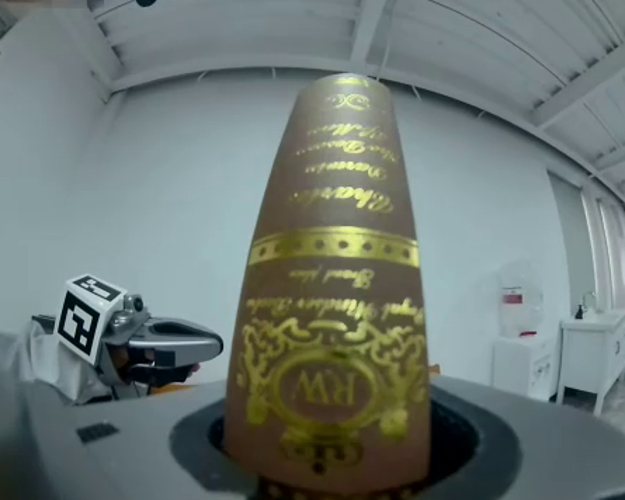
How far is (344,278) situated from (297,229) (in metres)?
0.024

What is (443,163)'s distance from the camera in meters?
1.258

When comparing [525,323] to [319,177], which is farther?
[525,323]

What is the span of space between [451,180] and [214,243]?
1514 mm

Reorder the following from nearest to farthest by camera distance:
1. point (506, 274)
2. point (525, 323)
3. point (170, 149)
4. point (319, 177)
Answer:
point (319, 177)
point (525, 323)
point (506, 274)
point (170, 149)

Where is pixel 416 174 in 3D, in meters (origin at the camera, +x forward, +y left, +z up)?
(1.219, -0.648, 0.489)

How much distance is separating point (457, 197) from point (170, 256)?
175.6 centimetres

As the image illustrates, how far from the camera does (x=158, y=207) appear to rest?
42.73 inches

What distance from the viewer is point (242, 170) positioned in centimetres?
114.6

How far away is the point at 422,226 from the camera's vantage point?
3.759 feet

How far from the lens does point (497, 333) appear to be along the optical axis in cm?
102.6

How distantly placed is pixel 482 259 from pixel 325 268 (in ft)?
5.024

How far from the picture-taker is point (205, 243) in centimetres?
105.1

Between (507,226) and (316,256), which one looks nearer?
(316,256)

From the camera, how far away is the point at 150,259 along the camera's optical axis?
102.2 centimetres

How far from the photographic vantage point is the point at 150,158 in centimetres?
115.2

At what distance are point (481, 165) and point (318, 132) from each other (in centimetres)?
186.1

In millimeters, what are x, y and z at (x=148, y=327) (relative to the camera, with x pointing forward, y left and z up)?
(209, 195, -87)

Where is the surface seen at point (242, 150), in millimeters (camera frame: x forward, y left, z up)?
(1175, 414, 578)

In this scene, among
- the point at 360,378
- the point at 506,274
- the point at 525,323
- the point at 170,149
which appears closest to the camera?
the point at 360,378

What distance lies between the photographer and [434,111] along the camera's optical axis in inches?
53.90

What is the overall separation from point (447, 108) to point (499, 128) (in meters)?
0.632

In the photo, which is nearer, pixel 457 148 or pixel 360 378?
pixel 360 378
